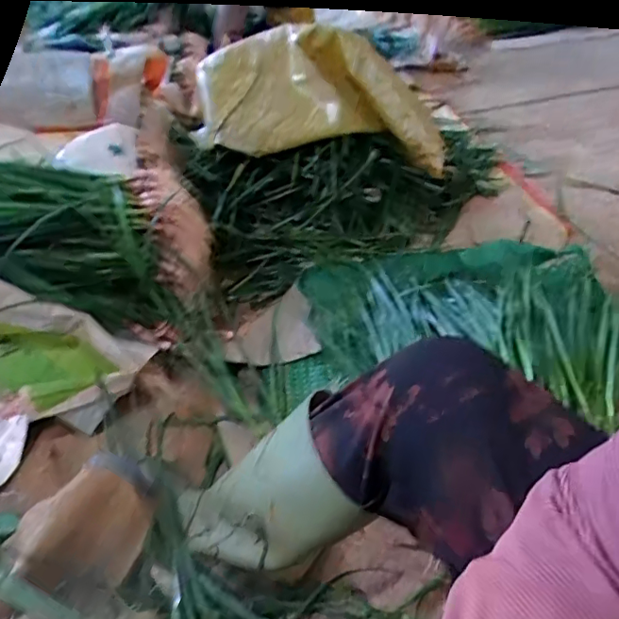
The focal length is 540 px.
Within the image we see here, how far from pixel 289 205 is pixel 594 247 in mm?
621

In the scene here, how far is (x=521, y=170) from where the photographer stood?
4.463ft

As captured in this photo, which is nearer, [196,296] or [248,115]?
[196,296]

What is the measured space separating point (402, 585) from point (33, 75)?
1158 mm

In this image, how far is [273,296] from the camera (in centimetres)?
105.9

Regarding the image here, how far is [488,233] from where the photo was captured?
44.58 inches

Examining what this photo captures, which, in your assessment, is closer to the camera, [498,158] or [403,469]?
[403,469]

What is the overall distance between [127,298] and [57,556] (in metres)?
0.432

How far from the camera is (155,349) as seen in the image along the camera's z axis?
88.1 centimetres

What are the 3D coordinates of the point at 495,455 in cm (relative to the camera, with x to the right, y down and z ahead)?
(13.4, 10.5, 39.0)

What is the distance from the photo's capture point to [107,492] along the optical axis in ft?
1.924

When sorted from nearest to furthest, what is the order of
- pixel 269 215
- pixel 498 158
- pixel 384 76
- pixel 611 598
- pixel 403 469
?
pixel 611 598 < pixel 403 469 < pixel 384 76 < pixel 269 215 < pixel 498 158

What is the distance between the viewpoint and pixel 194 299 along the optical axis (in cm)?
91.3

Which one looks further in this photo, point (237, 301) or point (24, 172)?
point (237, 301)

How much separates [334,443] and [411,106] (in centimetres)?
74.1

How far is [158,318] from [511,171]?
0.938 m

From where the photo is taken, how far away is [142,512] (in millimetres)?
630

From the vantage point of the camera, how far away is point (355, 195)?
1041 millimetres

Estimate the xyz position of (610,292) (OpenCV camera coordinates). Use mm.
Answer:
(553, -32, 995)

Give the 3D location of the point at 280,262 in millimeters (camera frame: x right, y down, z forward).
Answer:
(-56, -92, 1063)

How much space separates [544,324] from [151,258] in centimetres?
65.1

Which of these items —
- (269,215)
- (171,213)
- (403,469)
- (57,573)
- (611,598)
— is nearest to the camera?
(611,598)

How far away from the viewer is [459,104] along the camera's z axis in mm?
1584
